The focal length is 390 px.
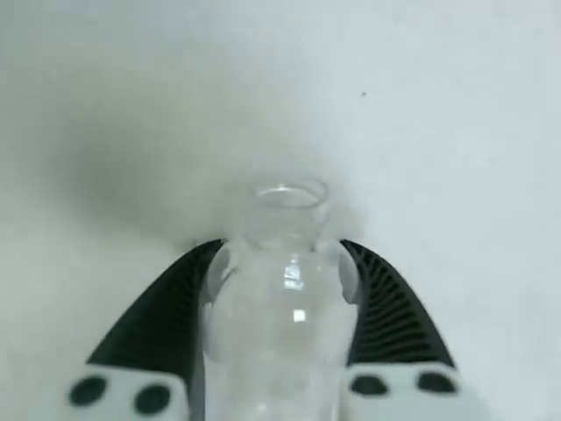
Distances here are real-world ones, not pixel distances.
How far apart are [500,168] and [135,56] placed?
11.4cm

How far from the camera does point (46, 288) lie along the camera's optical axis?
0.15 meters

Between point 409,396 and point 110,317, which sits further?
point 110,317

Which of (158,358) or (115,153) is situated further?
(115,153)

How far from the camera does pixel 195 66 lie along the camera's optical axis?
114 mm

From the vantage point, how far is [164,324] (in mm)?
94

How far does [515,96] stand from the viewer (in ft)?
0.37

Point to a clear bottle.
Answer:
(285, 281)

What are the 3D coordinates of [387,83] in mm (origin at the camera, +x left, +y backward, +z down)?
(-28, -113, -36)

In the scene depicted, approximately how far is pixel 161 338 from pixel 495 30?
11.5cm

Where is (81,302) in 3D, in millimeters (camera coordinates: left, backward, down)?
(77, -148, 34)

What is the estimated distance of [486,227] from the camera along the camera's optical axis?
131 mm

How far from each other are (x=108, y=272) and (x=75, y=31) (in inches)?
3.12

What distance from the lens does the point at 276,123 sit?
12.0 centimetres

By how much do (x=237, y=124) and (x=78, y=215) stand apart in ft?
0.21

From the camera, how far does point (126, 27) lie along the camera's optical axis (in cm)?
11.0

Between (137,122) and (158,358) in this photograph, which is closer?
(158,358)

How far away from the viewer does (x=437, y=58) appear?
109 millimetres
